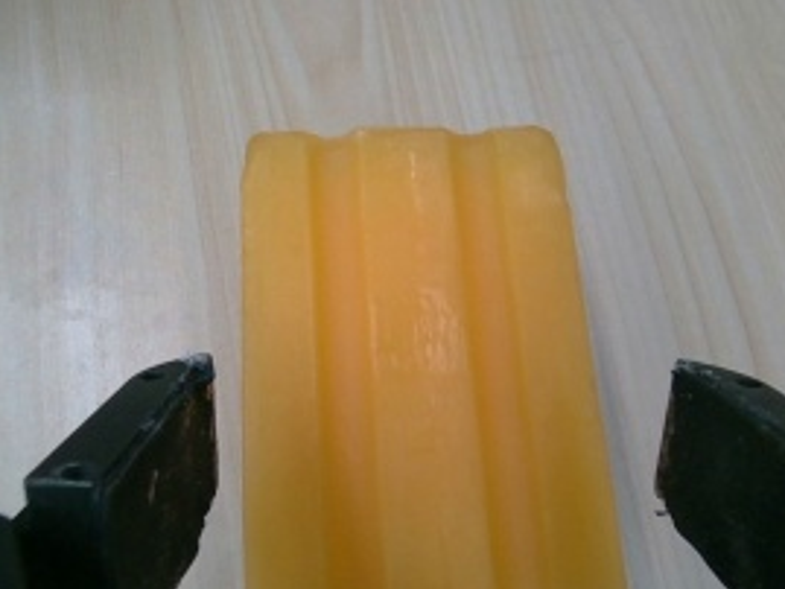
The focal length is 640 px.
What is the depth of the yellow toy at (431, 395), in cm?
12.7
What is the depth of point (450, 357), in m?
0.13
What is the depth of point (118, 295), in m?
0.22
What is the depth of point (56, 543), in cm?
6.5
